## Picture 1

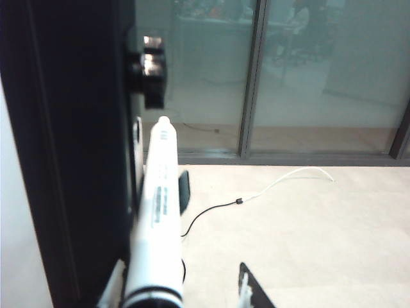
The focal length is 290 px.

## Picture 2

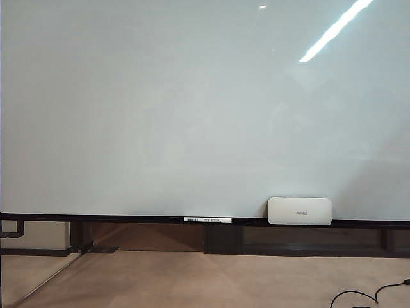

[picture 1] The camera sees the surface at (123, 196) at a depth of 0.09 meters.
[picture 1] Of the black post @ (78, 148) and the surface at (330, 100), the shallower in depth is the black post @ (78, 148).
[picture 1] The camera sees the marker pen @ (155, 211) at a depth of 0.11 meters.
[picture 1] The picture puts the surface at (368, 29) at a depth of 1.45 meters.
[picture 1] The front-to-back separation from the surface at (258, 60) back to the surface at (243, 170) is 0.25 meters.
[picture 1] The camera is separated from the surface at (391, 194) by 1.61 meters.
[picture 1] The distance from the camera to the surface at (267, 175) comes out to 1.70 meters.
